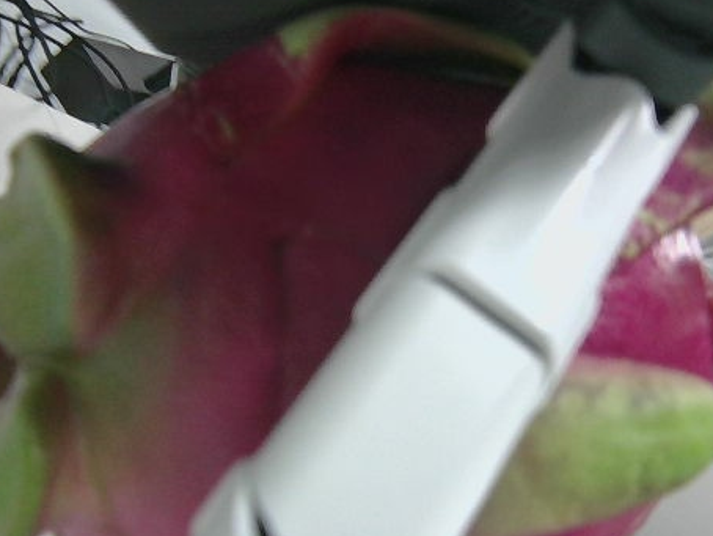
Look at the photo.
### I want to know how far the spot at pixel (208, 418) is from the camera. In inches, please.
3.5 in.

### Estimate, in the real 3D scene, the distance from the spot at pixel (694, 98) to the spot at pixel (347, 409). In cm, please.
4.9 cm.

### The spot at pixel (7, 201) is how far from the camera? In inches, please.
3.9 in.

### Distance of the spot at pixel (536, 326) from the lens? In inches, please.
2.6 in.

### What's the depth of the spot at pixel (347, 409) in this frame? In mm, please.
62 mm.

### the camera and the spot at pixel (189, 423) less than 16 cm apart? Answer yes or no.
Yes.

